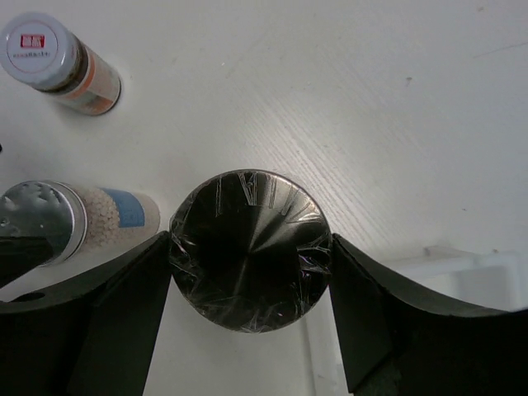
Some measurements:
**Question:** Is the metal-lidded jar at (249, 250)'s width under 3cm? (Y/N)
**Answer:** N

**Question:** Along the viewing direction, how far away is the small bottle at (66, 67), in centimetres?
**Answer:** About 27.2cm.

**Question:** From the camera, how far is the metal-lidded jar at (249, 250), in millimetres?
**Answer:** I'd say 127mm.

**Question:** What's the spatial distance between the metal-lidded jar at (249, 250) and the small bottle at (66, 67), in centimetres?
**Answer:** 25.6cm

